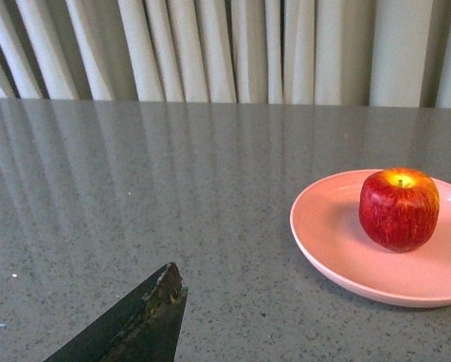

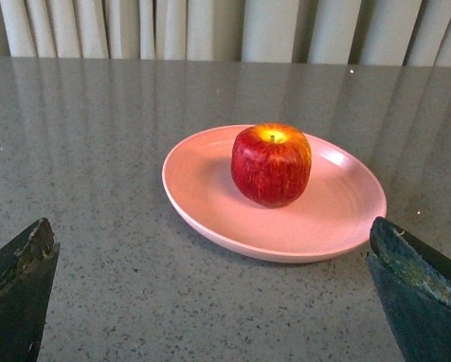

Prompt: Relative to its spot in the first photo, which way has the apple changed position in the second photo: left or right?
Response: left

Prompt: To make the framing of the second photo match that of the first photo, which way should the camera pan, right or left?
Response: left

